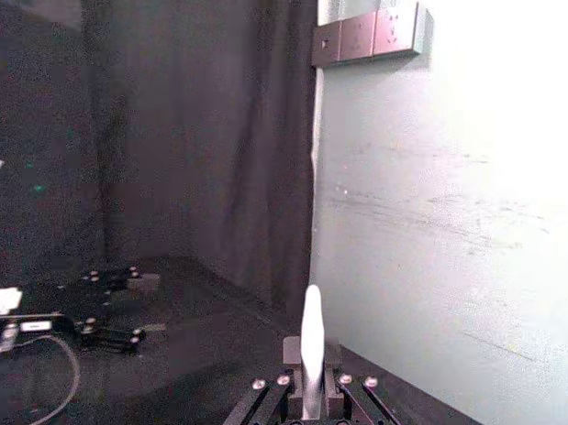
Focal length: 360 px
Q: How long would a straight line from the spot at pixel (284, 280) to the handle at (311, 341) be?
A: 825 mm
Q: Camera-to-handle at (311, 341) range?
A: 146 mm
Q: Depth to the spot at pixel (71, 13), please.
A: 668 mm
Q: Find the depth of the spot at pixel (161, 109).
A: 793 mm
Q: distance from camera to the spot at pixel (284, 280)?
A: 961 mm
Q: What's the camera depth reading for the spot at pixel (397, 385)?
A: 435 mm
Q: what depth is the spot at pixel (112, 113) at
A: 748 mm
